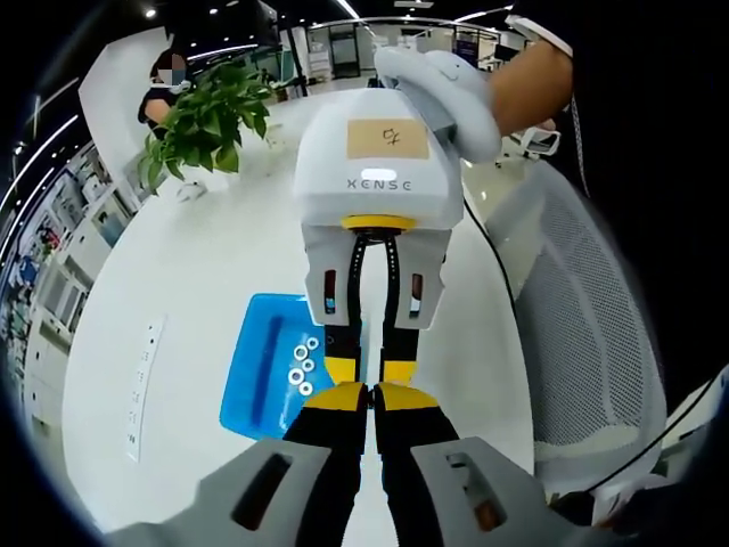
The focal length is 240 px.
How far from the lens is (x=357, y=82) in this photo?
3.99m

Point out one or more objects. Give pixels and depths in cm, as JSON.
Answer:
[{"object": "blue container", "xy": [256, 393], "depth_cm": 24.2}]

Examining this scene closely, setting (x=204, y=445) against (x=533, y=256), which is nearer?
(x=204, y=445)

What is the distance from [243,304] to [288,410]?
177 mm

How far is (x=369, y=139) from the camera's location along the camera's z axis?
0.224 ft

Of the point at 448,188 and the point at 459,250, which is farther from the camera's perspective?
the point at 459,250

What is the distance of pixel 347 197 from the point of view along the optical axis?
0.07 metres

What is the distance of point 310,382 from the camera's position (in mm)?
255

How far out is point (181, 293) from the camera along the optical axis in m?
0.35

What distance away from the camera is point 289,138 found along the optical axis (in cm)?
71.9

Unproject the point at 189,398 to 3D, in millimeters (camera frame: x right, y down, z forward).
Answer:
(-257, 178, 236)

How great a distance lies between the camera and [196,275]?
37.4 cm

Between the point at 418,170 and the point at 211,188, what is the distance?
70.6cm

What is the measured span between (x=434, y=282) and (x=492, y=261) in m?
0.25

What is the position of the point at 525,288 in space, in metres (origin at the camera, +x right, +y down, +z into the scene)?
(0.251, 0.024, 0.328)

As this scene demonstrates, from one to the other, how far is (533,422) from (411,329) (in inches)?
10.45

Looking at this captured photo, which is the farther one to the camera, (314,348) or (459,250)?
(459,250)

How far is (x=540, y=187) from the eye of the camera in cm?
27.8
